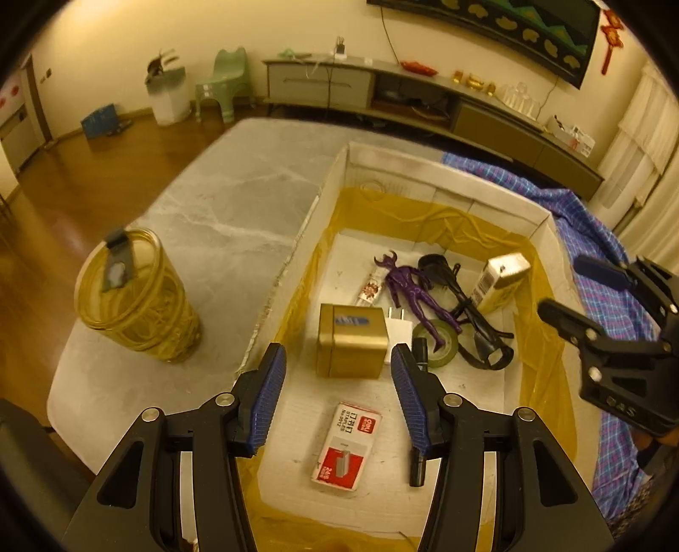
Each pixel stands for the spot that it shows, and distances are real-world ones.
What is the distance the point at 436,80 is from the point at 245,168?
52.71 inches

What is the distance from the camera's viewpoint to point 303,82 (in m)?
1.153

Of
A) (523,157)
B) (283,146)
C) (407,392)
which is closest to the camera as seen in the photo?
(407,392)

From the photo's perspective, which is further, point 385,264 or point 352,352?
point 385,264

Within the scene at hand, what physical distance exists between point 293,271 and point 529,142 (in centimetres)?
163.2

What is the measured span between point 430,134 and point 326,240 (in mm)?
1597

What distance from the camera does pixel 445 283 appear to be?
24.9 cm

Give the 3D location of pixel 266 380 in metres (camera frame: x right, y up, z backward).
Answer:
(-0.026, -0.036, -0.090)

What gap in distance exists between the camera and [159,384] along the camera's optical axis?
7.68 inches

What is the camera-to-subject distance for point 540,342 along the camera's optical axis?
0.187 meters

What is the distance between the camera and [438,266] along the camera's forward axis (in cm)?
25.5

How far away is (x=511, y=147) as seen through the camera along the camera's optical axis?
1.112 metres

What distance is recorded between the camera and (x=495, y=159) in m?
1.282

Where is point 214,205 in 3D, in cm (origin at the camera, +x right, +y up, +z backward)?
(-16.9, 10.5, -32.7)

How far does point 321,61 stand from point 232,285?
1402 mm

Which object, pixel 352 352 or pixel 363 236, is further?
pixel 363 236

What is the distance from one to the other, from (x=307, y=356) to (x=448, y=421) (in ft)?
0.565

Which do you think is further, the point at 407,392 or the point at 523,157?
the point at 523,157

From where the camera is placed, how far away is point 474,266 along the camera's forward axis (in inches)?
11.11

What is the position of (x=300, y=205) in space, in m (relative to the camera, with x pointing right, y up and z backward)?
(-0.047, 0.100, -0.336)

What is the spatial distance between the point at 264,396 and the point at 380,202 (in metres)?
0.212

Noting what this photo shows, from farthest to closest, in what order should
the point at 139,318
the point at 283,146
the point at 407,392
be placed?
the point at 283,146 > the point at 139,318 > the point at 407,392

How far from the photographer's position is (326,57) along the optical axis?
3.557 ft
